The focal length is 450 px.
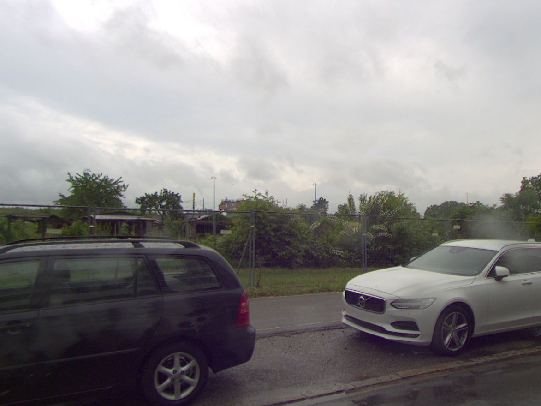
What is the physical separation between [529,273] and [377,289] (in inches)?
102

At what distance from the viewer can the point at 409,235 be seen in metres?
21.1

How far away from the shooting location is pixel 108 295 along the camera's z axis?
17.8 feet

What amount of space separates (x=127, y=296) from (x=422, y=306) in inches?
141

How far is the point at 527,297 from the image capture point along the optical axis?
6.53m

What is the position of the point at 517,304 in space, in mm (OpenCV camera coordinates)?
(3662, 1446, 6437)

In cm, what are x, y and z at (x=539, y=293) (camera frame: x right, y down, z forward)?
(413, 133, 663)

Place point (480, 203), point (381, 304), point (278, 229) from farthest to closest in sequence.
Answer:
point (480, 203)
point (278, 229)
point (381, 304)

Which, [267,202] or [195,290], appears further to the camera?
[267,202]

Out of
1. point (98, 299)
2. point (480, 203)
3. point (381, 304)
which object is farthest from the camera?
point (480, 203)

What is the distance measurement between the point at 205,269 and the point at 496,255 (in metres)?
4.27

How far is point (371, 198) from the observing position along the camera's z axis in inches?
851

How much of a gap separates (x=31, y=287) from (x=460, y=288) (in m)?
5.11

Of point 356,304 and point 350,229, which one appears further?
point 350,229

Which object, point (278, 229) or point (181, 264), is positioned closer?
point (181, 264)

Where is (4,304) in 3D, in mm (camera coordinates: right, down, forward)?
(-2810, 1040, 5003)

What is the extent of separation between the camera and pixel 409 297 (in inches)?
227

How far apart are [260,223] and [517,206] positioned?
57331 mm

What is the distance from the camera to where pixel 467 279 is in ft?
20.1

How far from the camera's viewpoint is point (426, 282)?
5.90 meters

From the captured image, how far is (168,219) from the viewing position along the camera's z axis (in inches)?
1366

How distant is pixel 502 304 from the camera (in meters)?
6.29

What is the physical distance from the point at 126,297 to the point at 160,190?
37478mm
